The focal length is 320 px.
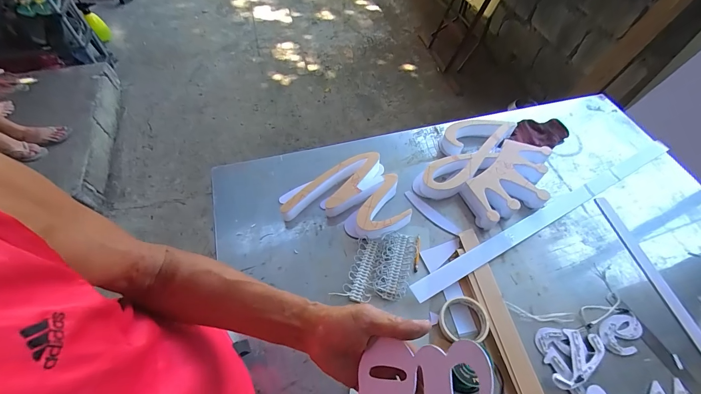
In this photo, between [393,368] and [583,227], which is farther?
[583,227]

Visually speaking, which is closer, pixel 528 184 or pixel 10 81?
pixel 528 184

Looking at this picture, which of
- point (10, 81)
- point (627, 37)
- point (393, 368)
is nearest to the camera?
point (393, 368)

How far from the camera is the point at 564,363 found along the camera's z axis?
1.947 ft

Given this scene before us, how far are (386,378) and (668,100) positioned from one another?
174.5 centimetres

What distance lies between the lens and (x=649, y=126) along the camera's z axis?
4.547 ft

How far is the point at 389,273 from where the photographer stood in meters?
0.666

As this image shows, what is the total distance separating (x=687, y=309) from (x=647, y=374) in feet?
0.703

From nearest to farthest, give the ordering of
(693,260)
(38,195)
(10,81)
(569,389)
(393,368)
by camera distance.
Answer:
(38,195) < (393,368) < (569,389) < (693,260) < (10,81)

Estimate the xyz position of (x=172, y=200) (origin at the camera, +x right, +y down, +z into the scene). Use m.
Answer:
(-0.925, 0.018, 1.662)

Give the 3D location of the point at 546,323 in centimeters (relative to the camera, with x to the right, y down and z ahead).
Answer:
(39.0, 25.1, 63.8)

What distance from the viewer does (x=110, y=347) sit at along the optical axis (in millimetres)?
242

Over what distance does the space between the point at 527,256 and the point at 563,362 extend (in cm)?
21.4

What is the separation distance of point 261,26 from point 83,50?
116.9 cm

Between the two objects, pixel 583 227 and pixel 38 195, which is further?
pixel 583 227

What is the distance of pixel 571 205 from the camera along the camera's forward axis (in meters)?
0.793

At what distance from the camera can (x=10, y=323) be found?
18.5 centimetres

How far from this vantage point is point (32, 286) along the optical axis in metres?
0.210

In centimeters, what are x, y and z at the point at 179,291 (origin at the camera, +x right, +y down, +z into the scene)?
(-19.8, 10.9, 37.1)

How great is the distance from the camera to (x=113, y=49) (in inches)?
84.59

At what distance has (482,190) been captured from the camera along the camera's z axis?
30.23 inches

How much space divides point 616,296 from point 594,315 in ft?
0.241

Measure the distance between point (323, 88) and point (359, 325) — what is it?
2.019 m
